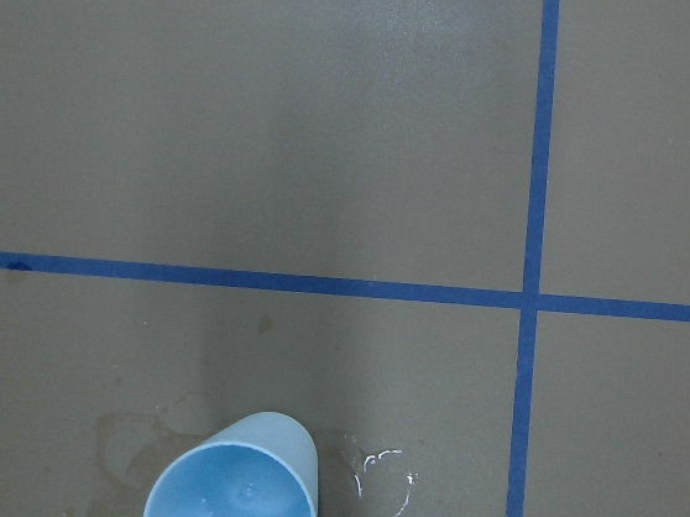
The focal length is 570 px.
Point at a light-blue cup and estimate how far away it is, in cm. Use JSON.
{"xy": [256, 470], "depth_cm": 32.6}
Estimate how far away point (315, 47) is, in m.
0.343
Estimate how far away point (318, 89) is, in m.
0.342
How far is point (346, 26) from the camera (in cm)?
34.3
